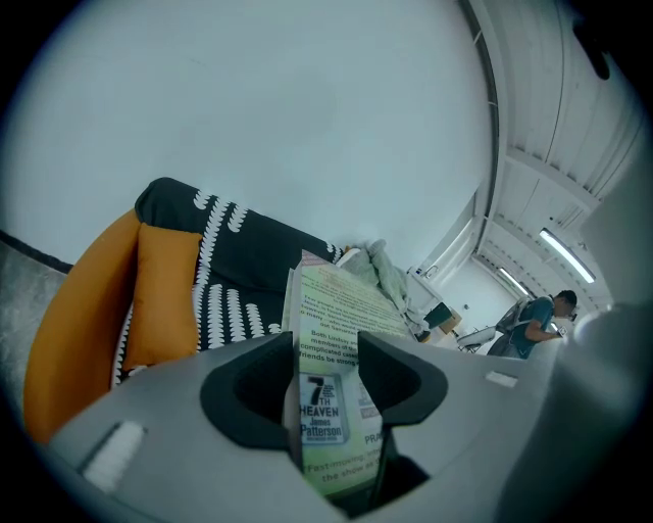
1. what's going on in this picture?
a gripper with dark jaws is holding a printed book in a white-walled room, with an orange sofa behind it and a person off to the right.
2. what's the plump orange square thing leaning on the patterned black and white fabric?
a cushion
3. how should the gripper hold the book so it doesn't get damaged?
grip it firmly but gently across its covers, keeping it closed so the pages don't bend.
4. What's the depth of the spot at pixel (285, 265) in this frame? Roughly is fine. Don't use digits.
six hundred fifty-six millimetres
